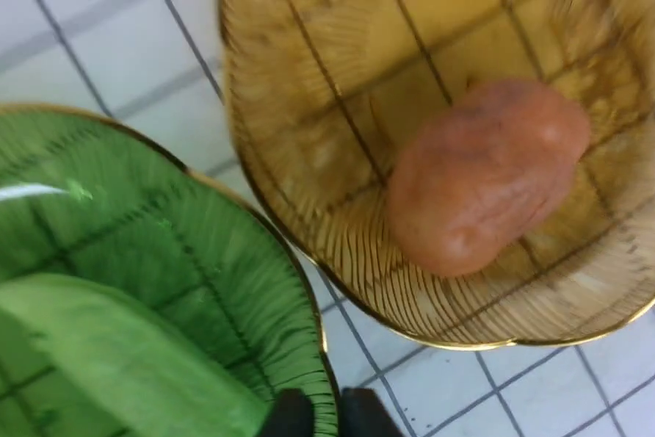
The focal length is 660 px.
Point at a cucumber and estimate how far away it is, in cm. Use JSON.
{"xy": [117, 349], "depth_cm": 25.6}
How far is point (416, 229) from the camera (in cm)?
29.2
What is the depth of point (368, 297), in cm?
29.6
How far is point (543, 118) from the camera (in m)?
0.285
